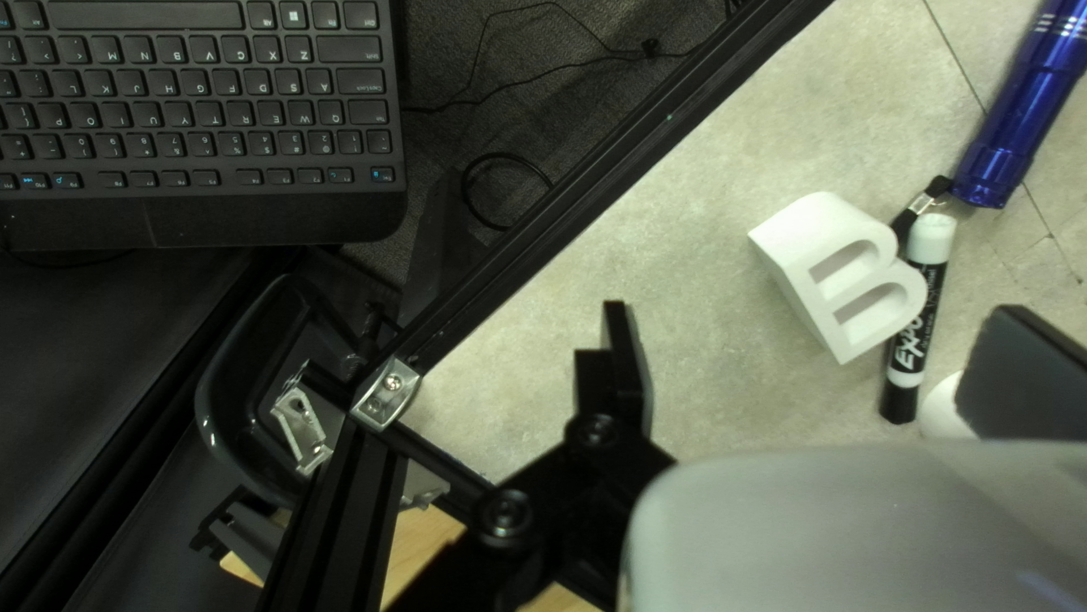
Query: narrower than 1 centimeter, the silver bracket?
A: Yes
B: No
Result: B
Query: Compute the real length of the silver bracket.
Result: 4 centimeters
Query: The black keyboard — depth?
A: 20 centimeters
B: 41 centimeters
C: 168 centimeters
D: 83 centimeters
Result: B
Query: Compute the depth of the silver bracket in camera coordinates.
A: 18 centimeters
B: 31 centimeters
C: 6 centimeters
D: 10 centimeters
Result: B
